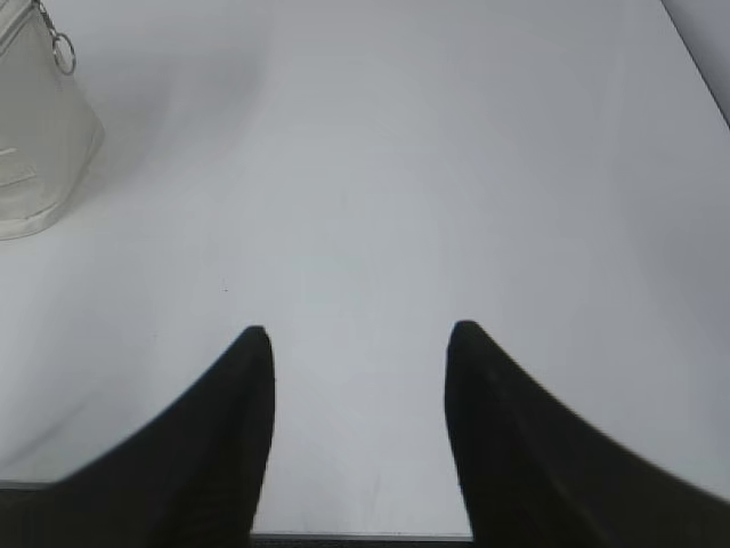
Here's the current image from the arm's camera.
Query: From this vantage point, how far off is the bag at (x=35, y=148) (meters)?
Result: 0.393m
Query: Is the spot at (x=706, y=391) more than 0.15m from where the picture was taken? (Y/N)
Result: Y
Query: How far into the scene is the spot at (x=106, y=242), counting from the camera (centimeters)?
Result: 41.6cm
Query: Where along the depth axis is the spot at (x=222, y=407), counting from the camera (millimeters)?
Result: 86mm
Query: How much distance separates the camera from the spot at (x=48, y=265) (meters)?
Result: 0.405m
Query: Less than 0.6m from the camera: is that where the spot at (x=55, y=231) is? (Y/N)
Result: Y
